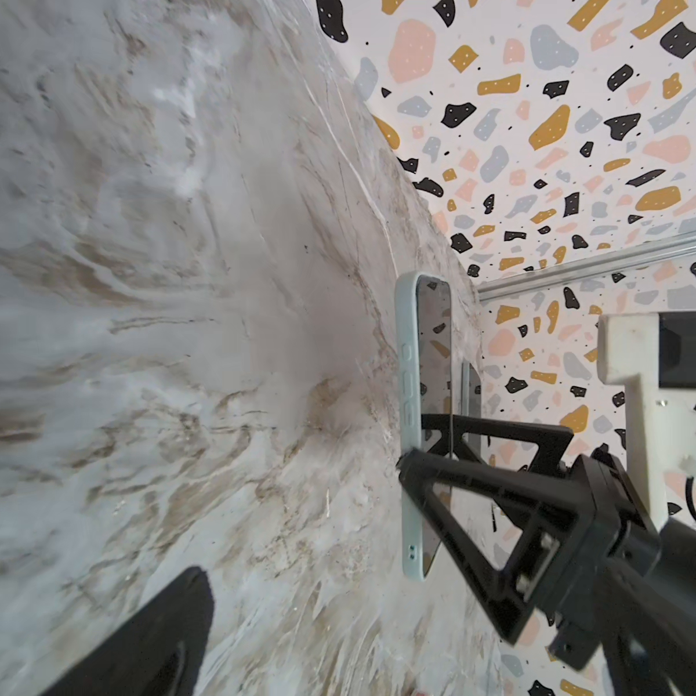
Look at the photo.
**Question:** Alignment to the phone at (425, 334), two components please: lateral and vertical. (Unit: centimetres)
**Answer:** right by 1.7 cm, then up by 0.4 cm

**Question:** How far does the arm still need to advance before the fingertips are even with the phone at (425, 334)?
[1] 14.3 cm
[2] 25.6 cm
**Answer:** [1]

